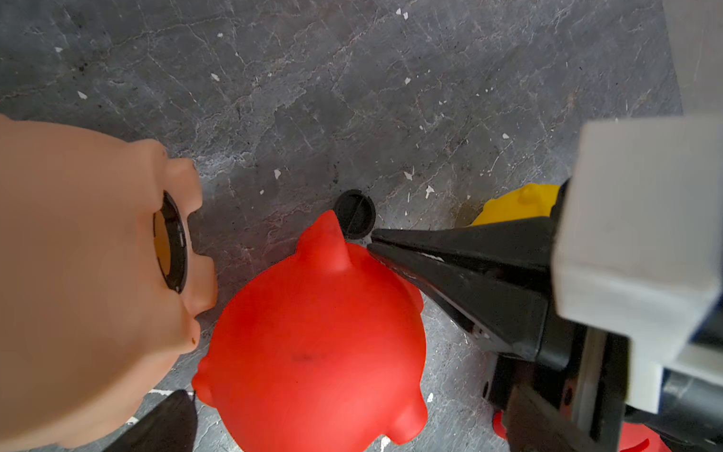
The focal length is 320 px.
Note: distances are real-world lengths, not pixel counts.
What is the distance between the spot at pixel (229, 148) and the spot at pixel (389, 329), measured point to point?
about 151 mm

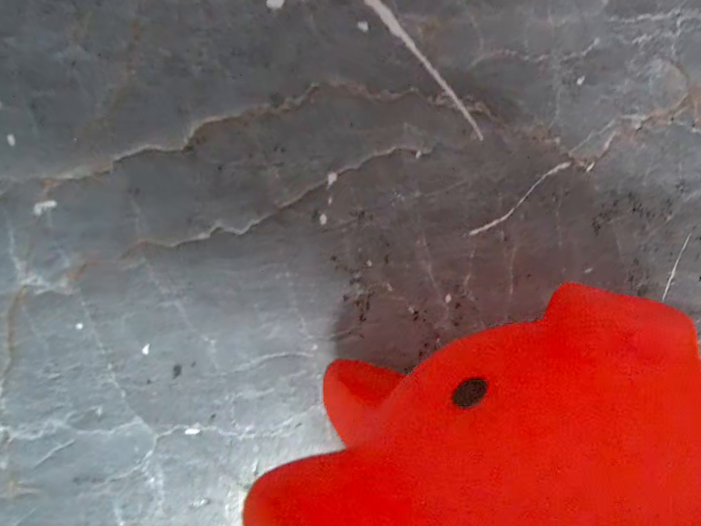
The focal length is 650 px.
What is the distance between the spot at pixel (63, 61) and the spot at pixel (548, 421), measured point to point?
about 132 mm

